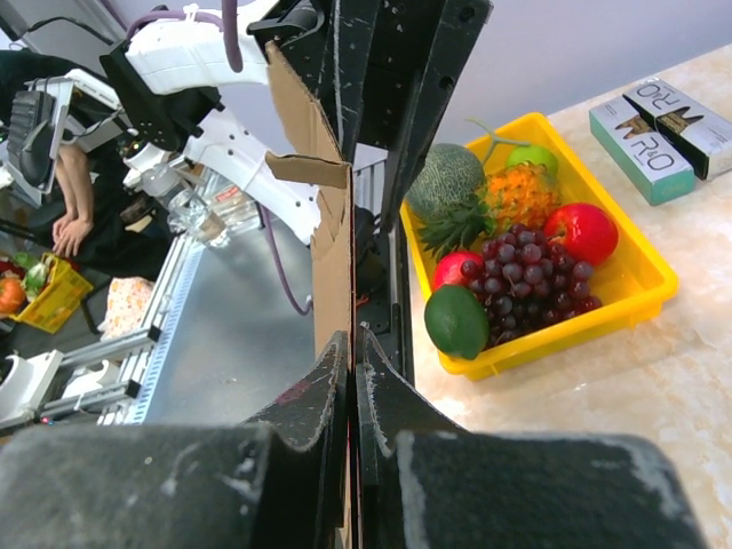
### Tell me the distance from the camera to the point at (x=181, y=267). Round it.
101cm

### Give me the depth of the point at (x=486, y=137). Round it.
69cm

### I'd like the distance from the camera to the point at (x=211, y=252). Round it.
99cm

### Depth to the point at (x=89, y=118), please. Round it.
86cm

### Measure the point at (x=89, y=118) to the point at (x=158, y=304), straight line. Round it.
39cm

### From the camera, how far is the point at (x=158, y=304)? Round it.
96cm

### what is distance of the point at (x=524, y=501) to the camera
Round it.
3cm

